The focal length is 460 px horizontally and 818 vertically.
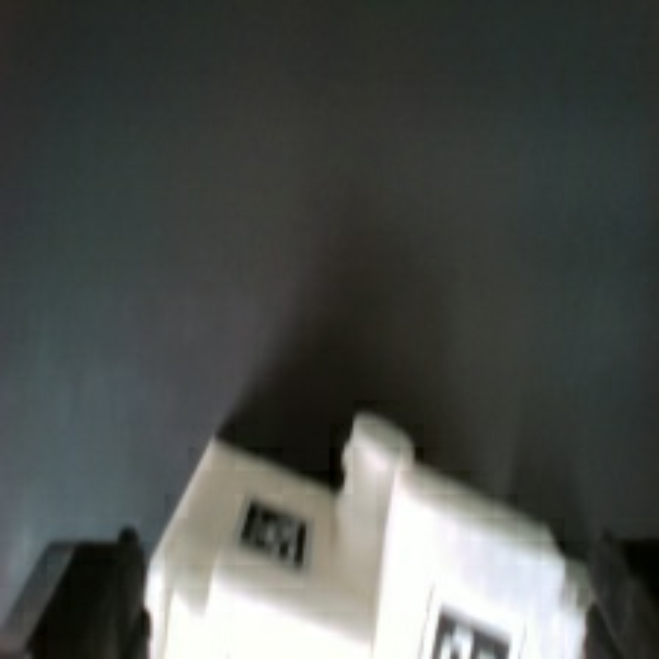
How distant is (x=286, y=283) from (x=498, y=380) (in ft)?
0.271

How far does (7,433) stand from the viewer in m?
0.181

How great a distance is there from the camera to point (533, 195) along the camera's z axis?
0.557 feet

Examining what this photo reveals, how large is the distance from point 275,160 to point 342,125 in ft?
0.085

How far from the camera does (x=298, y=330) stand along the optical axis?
0.576 ft

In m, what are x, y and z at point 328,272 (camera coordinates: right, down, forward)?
(-0.002, -0.011, 0.174)

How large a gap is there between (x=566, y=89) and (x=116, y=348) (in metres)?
0.174

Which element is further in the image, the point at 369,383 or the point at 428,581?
the point at 369,383

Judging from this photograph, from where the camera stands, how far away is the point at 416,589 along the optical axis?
122 mm

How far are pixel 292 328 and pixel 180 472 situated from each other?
54 mm

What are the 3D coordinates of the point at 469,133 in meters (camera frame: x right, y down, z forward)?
(0.049, -0.039, 0.168)

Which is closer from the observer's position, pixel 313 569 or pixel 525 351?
pixel 313 569

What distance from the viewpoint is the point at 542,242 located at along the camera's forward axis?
171 mm

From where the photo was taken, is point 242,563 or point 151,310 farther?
point 151,310

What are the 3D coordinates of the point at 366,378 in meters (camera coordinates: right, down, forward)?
(0.012, 0.012, 0.177)

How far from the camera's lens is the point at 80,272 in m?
0.175

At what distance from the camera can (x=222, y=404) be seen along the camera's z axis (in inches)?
7.02

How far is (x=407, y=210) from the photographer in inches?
6.74

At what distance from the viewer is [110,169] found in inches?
6.74

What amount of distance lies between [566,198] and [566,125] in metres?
0.015
